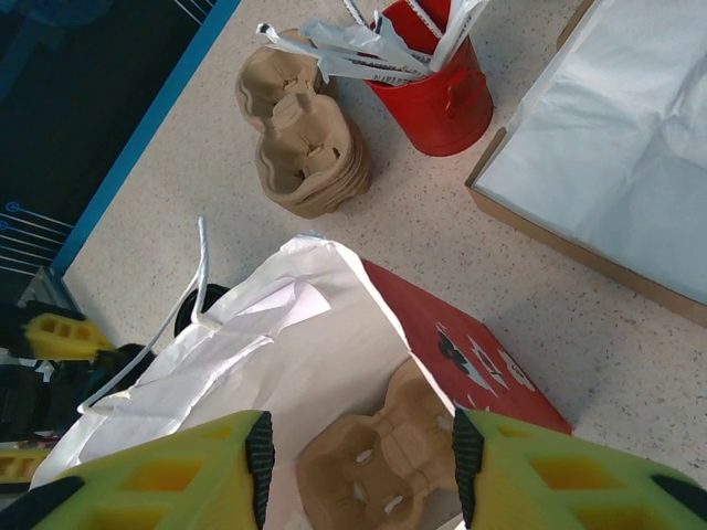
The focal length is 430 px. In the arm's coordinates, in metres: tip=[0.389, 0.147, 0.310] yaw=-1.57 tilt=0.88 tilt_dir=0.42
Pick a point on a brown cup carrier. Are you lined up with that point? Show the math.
Brown cup carrier: pixel (313, 159)
Going straight down, the gripper lands at: (525, 416)
Offset right in the image ≈ -0.180 m
Offset up in the image ≈ 0.264 m
Image right, in the arm's axes = (cos(yaw), sin(yaw)) = (cos(-1.57), sin(-1.57)) = (0.001, -1.000)
Image up, in the arm's axes = (-sin(yaw), cos(yaw)) = (1.000, 0.001)
Move = offset right × image right + offset up × image up = -0.180 × (0.001, -1.000) + 0.264 × (1.000, 0.001) = (0.264, 0.180) m
Goal = tip + move = (0.389, 0.147) + (0.264, 0.180) = (0.653, 0.327) m
Distance to move = √(0.264² + 0.180²) = 0.320 m
Lined up (within 0.02 m)? 0.320 ≥ 0.02, so no
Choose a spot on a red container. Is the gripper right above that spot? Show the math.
Red container: pixel (443, 110)
Going straight down, the gripper lands at: (525, 416)
Offset right in the image ≈ -0.028 m
Offset up in the image ≈ 0.250 m
Image right, in the arm's axes = (cos(yaw), sin(yaw)) = (cos(-1.57), sin(-1.57)) = (0.001, -1.000)
Image up, in the arm's axes = (-sin(yaw), cos(yaw)) = (1.000, 0.001)
Move = offset right × image right + offset up × image up = -0.028 × (0.001, -1.000) + 0.250 × (1.000, 0.001) = (0.250, 0.028) m
Goal = tip + move = (0.389, 0.147) + (0.250, 0.028) = (0.639, 0.175) m
Distance to move = √(0.250² + 0.028²) = 0.252 m
Lined up (within 0.02 m)? 0.252 ≥ 0.02, so no
